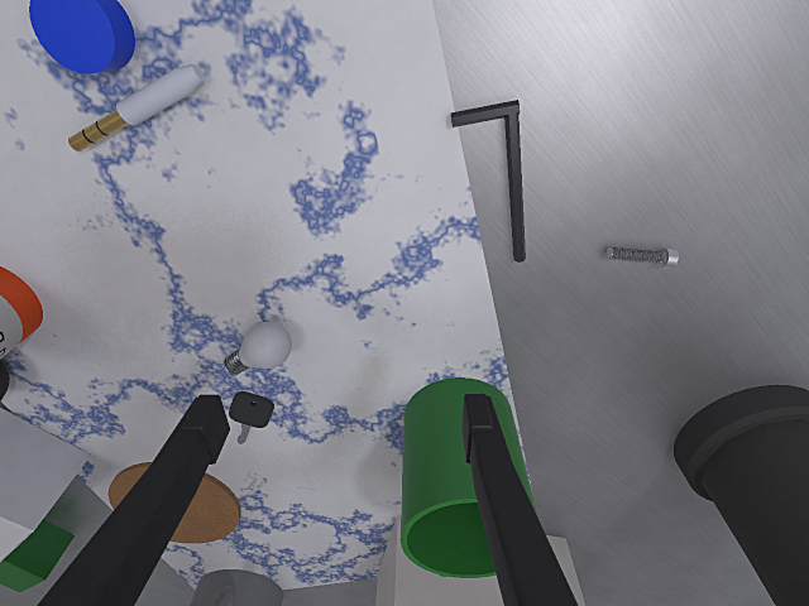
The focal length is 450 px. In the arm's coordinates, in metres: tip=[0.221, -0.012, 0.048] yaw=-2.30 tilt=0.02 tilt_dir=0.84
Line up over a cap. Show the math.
Cap: at (84, 33)
Where the gripper would land: (369, 272)
Offset right in the image ≈ -0.096 m
Offset up in the image ≈ 0.105 m
Image right, in the arm's axes = (cos(yaw), sin(yaw)) = (cos(-2.30), sin(-2.30)) = (-0.666, -0.746)
Image up, in the arm's axes = (-sin(yaw), cos(yaw)) = (0.746, -0.666)
Move = offset right × image right + offset up × image up = -0.096 × (-0.666, -0.746) + 0.105 × (0.746, -0.666) = (0.142, 0.002) m
Goal = tip + move = (0.221, -0.012) + (0.142, 0.002) = (0.363, -0.010) m
Length of the move = √(0.142² + 0.002²) = 0.142 m
Lined up to begin with (within 0.02 m)? 0.142 ≥ 0.02, so no
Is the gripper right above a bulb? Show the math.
Bulb: at (261, 349)
Where the gripper would land: (369, 272)
Offset right in the image ≈ -0.053 m
Offset up in the image ≈ -0.032 m
Image right, in the arm's axes = (cos(yaw), sin(yaw)) = (cos(-2.30), sin(-2.30)) = (-0.666, -0.746)
Image up, in the arm's axes = (-sin(yaw), cos(yaw)) = (0.746, -0.666)
Move = offset right × image right + offset up × image up = -0.053 × (-0.666, -0.746) + (-0.032) × (0.746, -0.666) = (0.011, 0.061) m
Goal = tip + move = (0.221, -0.012) + (0.011, 0.061) = (0.232, 0.049) m
Length of the move = √(0.011² + 0.061²) = 0.062 m
Lined up (within 0.02 m)? 0.062 ≥ 0.02, so no
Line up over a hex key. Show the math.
Hex key: at (512, 160)
Where the gripper would land: (369, 272)
Offset right in the image ≈ 0.064 m
Offset up in the image ≈ 0.057 m
Image right, in the arm's axes = (cos(yaw), sin(yaw)) = (cos(-2.30), sin(-2.30)) = (-0.666, -0.746)
Image up, in the arm's axes = (-sin(yaw), cos(yaw)) = (0.746, -0.666)
Move = offset right × image right + offset up × image up = 0.064 × (-0.666, -0.746) + 0.057 × (0.746, -0.666) = (0.000, -0.086) m
Goal = tip + move = (0.221, -0.012) + (0.000, -0.086) = (0.221, -0.098) m
Length of the move = √(0.000² + (-0.086)²) = 0.086 m
Lined up to begin with (within 0.02 m)? 0.086 ≥ 0.02, so no
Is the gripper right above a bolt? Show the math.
Bolt: at (645, 256)
Where the gripper would land: (369, 272)
Offset right in the image ≈ 0.132 m
Offset up in the image ≈ 0.013 m
Image right, in the arm's axes = (cos(yaw), sin(yaw)) = (cos(-2.30), sin(-2.30)) = (-0.666, -0.746)
Image up, in the arm's axes = (-sin(yaw), cos(yaw)) = (0.746, -0.666)
Move = offset right × image right + offset up × image up = 0.132 × (-0.666, -0.746) + 0.013 × (0.746, -0.666) = (-0.078, -0.107) m
Goal = tip + move = (0.221, -0.012) + (-0.078, -0.107) = (0.143, -0.119) m
Length of the move = √((-0.078)² + (-0.107)²) = 0.132 m
Lined up (within 0.02 m)? 0.132 ≥ 0.02, so no
